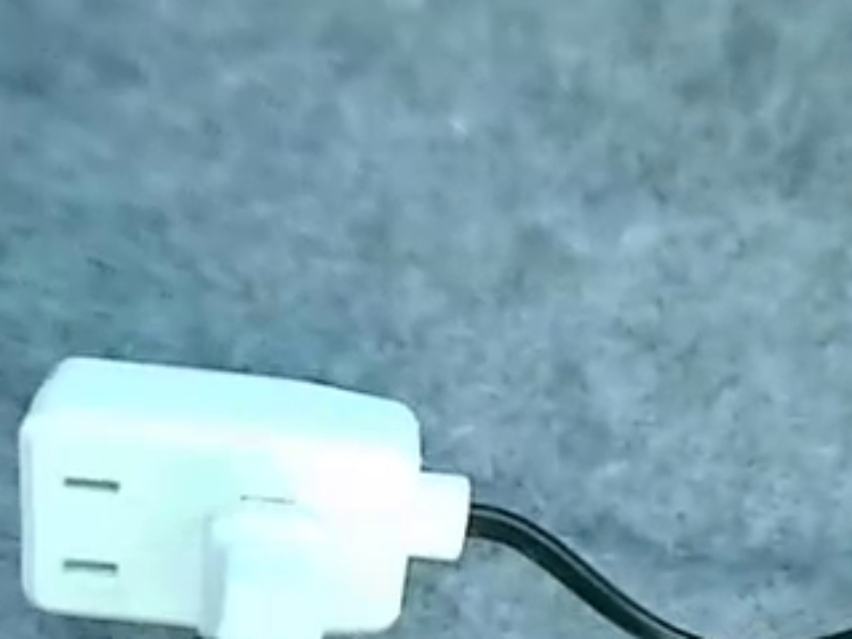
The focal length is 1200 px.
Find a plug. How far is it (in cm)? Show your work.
Pixel: (252, 512)
Edges: (19, 453), (324, 636)
Apparent span = √((324 − 19)² + (636 − 453)²) = 356 px
Actual span ≈ 4.5 cm
Distance from the camera = focal length × actual span ÷ apparent span = 1200 × 4.5 ÷ 356 = 15.2 cm
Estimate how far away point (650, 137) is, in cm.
14.6
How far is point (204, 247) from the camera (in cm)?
15.3
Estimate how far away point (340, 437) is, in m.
0.14
